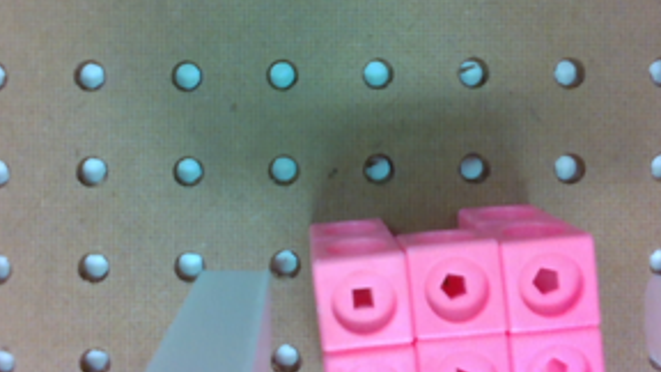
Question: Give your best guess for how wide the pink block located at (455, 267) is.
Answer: Maybe 0.019 meters.

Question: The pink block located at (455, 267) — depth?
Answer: It's roughly 0.149 meters from the lens.

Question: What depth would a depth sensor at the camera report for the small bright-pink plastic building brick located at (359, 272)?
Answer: Depth: 0.148 meters.

